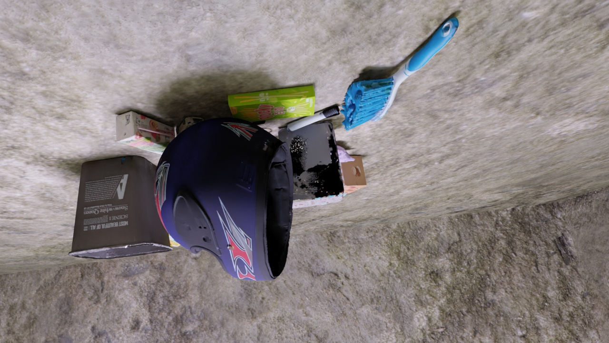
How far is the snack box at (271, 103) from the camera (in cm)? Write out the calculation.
Opposite edges: (230, 110), (314, 99)
Physical size across the line of sight ≈ 15.9 cm
Size in the image = sqrt((314 - 230)^2 + (110 - 99)^2) = 85 px
Focal length ≈ 440 px
Distance = focal length * physical size / size in the image = 440 * 15.9 / 85 = 82.3 cm
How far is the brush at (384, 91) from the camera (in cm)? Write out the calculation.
Opposite edges: (341, 106), (456, 29)
Physical size across the line of sight ≈ 24.0 cm
Size in the image = sqrt((456 - 341)^2 + (106 - 29)^2) = 138 px
Distance = focal length * physical size / size in the image = 440 * 24.0 / 138 = 76.5 cm
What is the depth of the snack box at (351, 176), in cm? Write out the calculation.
Opposite edges: (350, 155), (355, 190)
Physical size across the line of sight ≈ 10.4 cm
Size in the image = sqrt((355 - 350)^2 + (190 - 155)^2) = 35 px
Distance = focal length * physical size / size in the image = 440 * 10.4 / 35 = 130.7 cm
